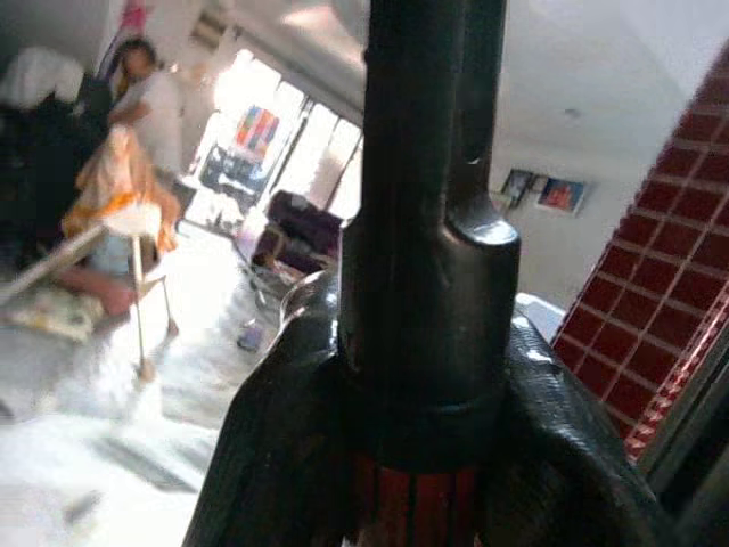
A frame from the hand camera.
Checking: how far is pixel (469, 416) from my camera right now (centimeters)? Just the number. 5.9
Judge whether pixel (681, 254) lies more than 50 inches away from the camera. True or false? False.
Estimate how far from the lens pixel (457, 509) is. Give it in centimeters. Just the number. 6.4
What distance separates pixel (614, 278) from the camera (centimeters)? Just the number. 63.2
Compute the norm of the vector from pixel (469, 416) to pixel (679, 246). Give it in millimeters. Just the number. 650
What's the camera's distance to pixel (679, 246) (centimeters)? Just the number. 58.1
